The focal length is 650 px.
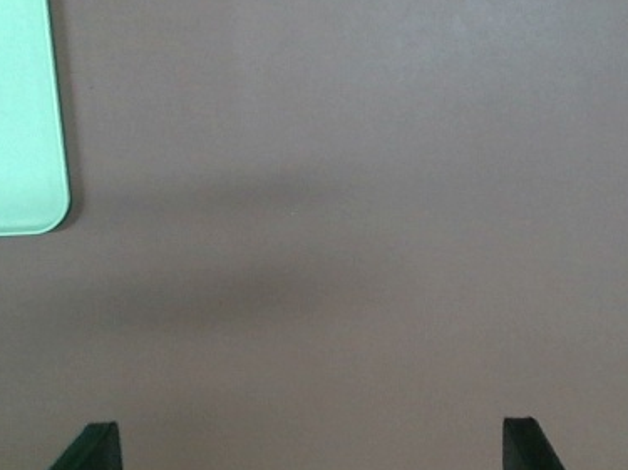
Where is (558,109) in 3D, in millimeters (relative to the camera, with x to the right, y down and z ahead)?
(220, -113, 565)

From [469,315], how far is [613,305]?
13.7 cm

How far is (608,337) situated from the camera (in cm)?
60.9

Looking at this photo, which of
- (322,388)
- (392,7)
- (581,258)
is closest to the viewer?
(392,7)

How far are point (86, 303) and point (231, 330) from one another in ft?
0.461

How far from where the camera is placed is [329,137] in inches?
23.01

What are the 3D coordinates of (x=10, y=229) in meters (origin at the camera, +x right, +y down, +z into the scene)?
(-0.280, -0.006, 0.619)

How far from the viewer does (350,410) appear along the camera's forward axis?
0.641 metres

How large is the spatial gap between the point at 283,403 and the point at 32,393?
0.245m

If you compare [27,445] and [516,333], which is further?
[27,445]

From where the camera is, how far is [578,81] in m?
0.558

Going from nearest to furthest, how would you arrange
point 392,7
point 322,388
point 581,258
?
point 392,7, point 581,258, point 322,388

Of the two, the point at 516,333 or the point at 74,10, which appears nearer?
the point at 74,10

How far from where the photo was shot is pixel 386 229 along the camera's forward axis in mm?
600

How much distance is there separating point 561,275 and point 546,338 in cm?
6.4

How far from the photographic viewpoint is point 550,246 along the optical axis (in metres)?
0.593

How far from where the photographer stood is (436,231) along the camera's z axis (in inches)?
23.50

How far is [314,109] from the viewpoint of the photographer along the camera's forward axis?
0.580 meters

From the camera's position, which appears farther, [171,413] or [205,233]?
[171,413]

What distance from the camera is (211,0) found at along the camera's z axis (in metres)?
0.564

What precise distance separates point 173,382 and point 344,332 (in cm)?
17.3

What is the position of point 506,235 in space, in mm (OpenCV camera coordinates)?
(179, 0, 593)

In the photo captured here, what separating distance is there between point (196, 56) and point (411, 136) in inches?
8.06
